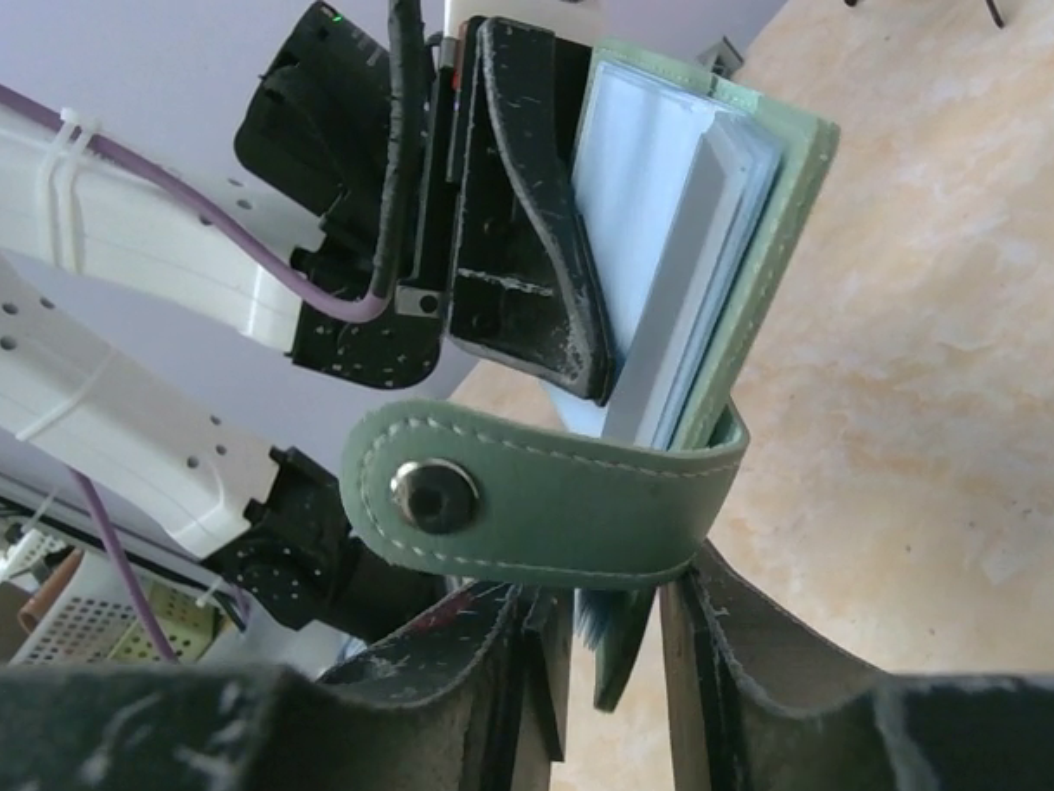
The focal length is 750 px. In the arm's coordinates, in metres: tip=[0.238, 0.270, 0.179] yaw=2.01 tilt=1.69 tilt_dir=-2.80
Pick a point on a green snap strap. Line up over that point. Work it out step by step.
Green snap strap: at (558, 502)
Spot straight below the gripper: (972, 789)
Error right in the image ≈ 0.022 m (as if seen from straight overhead; perspective puts the point's pixel left of the landing spot)
Error up in the image ≈ -0.031 m (as if seen from straight overhead; perspective puts the point's pixel above the landing spot)
Image right, in the arm's axes = (cos(yaw), sin(yaw)) = (cos(2.01), sin(2.01)) = (-0.425, 0.905)
Image up, in the arm's axes = (-sin(yaw), cos(yaw)) = (-0.905, -0.425)
Move = error right · image right + error up · image up = 0.022 · (-0.425, 0.905) + (-0.031) · (-0.905, -0.425) = (0.019, 0.033) m
New position = tip + move = (0.238, 0.270) + (0.019, 0.033) = (0.257, 0.303) m
Length of the move = √(0.019² + 0.033²) = 0.038 m
Lined up before moving (within 0.02 m)? 0.038 ≥ 0.02, so no
